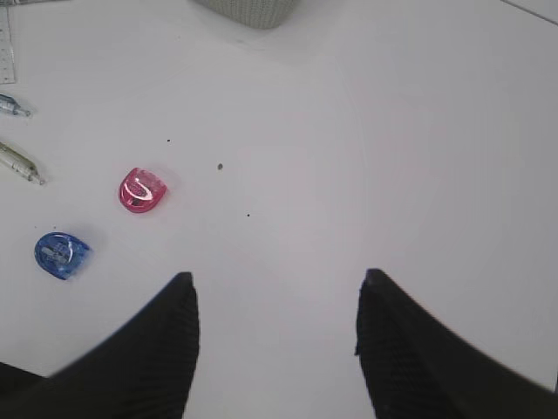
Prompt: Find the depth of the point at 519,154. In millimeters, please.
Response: Approximately 501mm.

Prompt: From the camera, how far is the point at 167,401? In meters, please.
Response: Around 0.090m.

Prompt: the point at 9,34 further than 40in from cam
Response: No

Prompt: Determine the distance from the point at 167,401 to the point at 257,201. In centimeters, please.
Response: The distance is about 35.4cm.

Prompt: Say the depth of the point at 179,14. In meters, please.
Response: About 0.471m.

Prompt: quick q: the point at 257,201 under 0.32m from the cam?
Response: No

